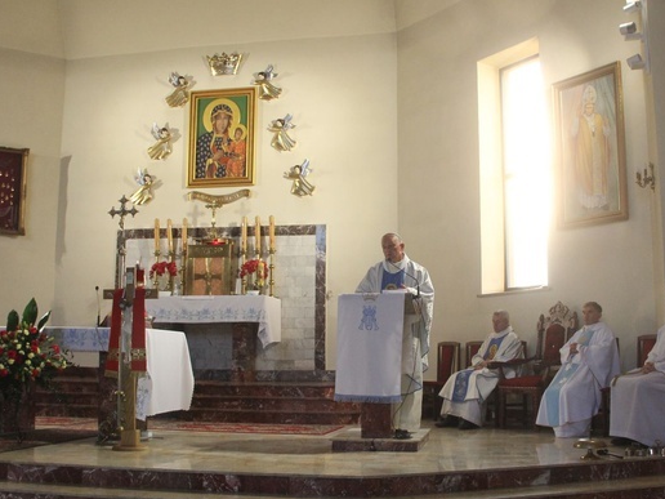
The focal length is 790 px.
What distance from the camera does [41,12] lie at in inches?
495

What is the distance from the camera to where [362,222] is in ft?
37.6

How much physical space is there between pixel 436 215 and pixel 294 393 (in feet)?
10.3

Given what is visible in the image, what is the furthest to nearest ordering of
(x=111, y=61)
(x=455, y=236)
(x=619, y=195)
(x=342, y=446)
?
1. (x=111, y=61)
2. (x=455, y=236)
3. (x=619, y=195)
4. (x=342, y=446)

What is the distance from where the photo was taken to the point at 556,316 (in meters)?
8.74

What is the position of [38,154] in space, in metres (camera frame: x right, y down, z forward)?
(-4.51, -1.46, 12.45)

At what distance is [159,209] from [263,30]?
3170 millimetres

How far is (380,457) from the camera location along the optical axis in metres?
5.94

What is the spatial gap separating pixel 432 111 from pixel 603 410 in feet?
16.6

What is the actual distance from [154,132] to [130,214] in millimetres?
1365

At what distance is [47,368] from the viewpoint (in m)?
7.16

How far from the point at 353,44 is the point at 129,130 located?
12.2ft

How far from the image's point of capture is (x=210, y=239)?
1171cm

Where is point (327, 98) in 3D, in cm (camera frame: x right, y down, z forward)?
(-6, -225, 1193)

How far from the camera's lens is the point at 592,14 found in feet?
29.5

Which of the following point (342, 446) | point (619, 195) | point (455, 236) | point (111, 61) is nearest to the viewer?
point (342, 446)

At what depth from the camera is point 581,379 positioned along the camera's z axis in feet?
24.7

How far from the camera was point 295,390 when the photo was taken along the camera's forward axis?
31.7ft

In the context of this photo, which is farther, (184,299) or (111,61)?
(111,61)

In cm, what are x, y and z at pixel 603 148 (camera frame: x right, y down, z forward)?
(300, -111, 864)

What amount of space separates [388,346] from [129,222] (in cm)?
706

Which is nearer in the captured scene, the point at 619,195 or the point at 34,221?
the point at 619,195

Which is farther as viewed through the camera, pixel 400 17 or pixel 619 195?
pixel 400 17
